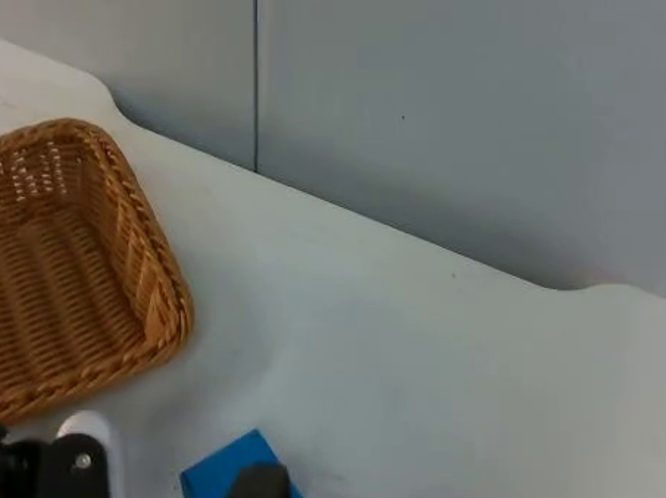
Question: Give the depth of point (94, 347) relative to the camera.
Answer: About 0.553 m from the camera.

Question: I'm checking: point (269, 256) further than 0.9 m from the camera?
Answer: no

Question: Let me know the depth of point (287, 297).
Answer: About 0.606 m from the camera.

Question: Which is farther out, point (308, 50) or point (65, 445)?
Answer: The more distant is point (308, 50).

